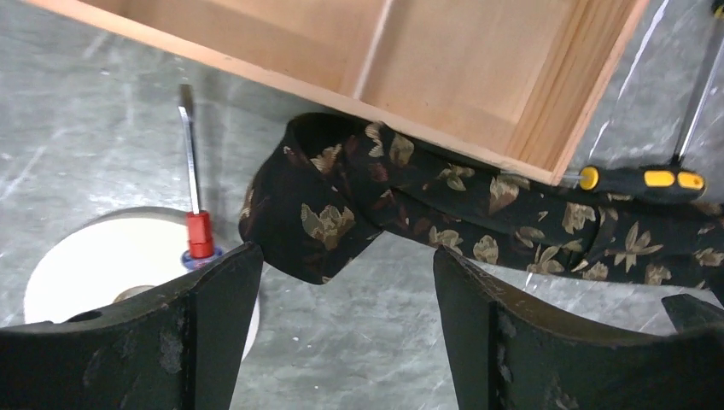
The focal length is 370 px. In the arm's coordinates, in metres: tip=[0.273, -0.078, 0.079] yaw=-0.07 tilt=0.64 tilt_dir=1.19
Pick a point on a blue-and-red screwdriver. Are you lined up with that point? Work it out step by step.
Blue-and-red screwdriver: pixel (202, 252)
Spot straight below the gripper: (338, 233)
Gap right in the image ≈ -0.065 m
Gap up in the image ≈ -0.016 m
Image right, in the arm's axes = (cos(yaw), sin(yaw)) = (cos(-0.07), sin(-0.07)) = (0.998, -0.070)
Image up, in the arm's axes = (-sin(yaw), cos(yaw)) = (0.070, 0.998)
Move = gap right × image right + gap up × image up = -0.065 × (0.998, -0.070) + (-0.016) × (0.070, 0.998) = (-0.066, -0.011) m
New position = tip + move = (0.273, -0.078) + (-0.066, -0.011) = (0.207, -0.089) m
Length of the move = √((-0.066)² + (-0.011)²) = 0.067 m
Lined up (within 0.02 m)? 0.067 ≥ 0.02, so no
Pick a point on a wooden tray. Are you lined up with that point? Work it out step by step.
Wooden tray: pixel (481, 73)
Spot straight below the gripper: (338, 233)
Gap right in the image ≈ 0.089 m
Gap up in the image ≈ 0.074 m
Image right, in the arm's axes = (cos(yaw), sin(yaw)) = (cos(-0.07), sin(-0.07)) = (0.998, -0.070)
Image up, in the arm's axes = (-sin(yaw), cos(yaw)) = (0.070, 0.998)
Move = gap right × image right + gap up × image up = 0.089 × (0.998, -0.070) + 0.074 × (0.070, 0.998) = (0.094, 0.068) m
New position = tip + move = (0.273, -0.078) + (0.094, 0.068) = (0.367, -0.010) m
Length of the move = √(0.094² + 0.068²) = 0.116 m
Lined up (within 0.02 m)? 0.116 ≥ 0.02, so no
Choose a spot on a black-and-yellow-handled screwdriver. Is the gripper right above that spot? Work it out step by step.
Black-and-yellow-handled screwdriver: pixel (662, 184)
Spot straight below the gripper: (338, 233)
Gap right in the image ≈ 0.213 m
Gap up in the image ≈ 0.011 m
Image right, in the arm's axes = (cos(yaw), sin(yaw)) = (cos(-0.07), sin(-0.07)) = (0.998, -0.070)
Image up, in the arm's axes = (-sin(yaw), cos(yaw)) = (0.070, 0.998)
Move = gap right × image right + gap up × image up = 0.213 × (0.998, -0.070) + 0.011 × (0.070, 0.998) = (0.213, -0.004) m
New position = tip + move = (0.273, -0.078) + (0.213, -0.004) = (0.486, -0.082) m
Length of the move = √(0.213² + (-0.004)²) = 0.213 m
Lined up (within 0.02 m)? 0.213 ≥ 0.02, so no
